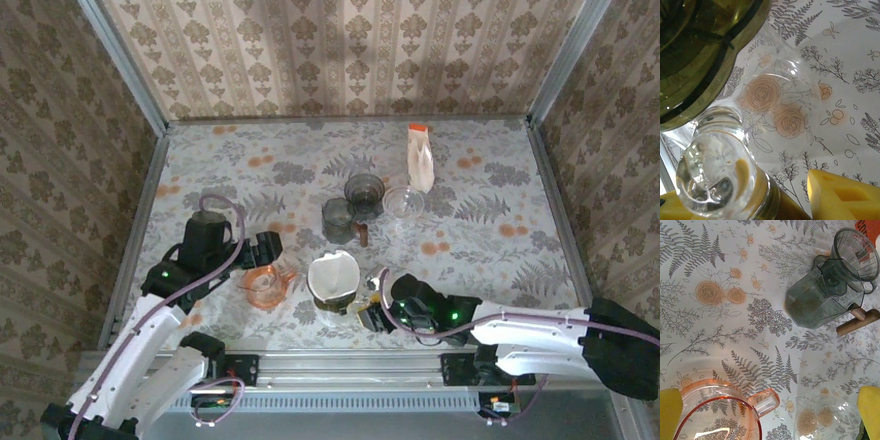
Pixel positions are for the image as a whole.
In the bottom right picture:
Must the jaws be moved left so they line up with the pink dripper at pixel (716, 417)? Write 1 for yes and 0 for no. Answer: 1
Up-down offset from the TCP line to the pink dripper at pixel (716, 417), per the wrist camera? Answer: down by 5 inches
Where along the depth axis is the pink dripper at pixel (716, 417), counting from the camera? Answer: 9 inches
